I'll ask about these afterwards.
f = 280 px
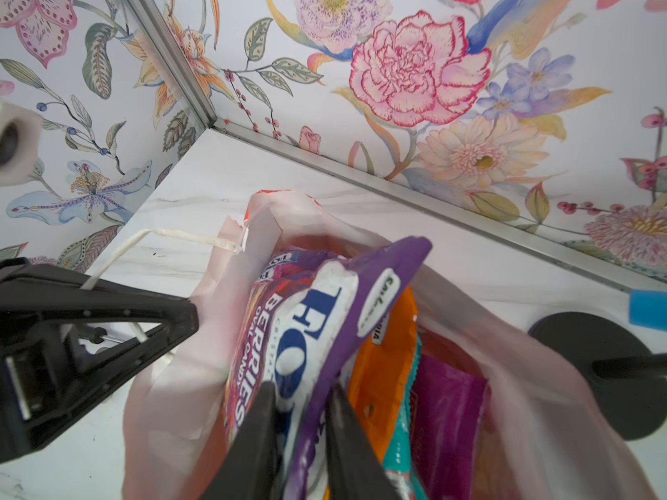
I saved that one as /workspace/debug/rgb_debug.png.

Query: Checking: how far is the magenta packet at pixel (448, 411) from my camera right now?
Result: 19.2 cm
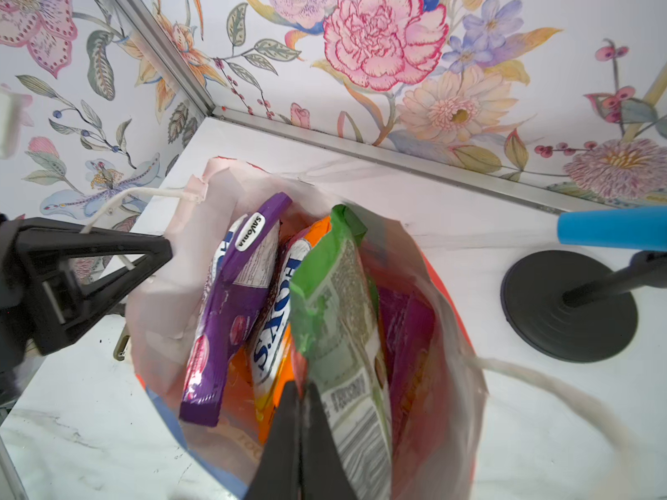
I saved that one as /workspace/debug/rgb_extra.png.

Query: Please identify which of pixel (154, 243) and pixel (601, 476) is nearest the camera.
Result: Pixel (154, 243)
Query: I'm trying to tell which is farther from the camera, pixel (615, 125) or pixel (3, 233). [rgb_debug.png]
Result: Pixel (3, 233)
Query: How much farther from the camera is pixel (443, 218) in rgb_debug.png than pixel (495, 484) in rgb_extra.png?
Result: 13.3 cm
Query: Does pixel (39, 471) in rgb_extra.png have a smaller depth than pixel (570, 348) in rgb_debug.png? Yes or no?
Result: No
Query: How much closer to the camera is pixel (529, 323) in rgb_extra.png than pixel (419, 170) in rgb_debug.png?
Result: 10.0 cm
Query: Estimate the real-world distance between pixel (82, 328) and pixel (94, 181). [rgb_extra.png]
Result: 50.1 cm
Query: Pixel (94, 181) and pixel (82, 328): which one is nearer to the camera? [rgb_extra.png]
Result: Pixel (82, 328)
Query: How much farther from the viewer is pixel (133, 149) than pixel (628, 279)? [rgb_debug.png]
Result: 10.6 cm
